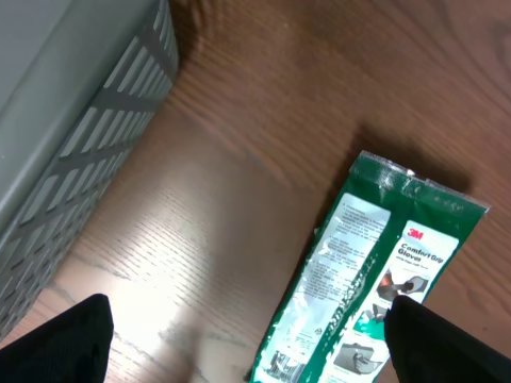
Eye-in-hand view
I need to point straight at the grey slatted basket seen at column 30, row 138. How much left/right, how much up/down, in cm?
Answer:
8.6cm left, 3.1cm up
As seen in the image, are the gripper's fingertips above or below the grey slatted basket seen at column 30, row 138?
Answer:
below
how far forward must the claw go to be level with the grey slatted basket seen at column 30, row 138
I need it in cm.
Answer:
approx. 6.2cm
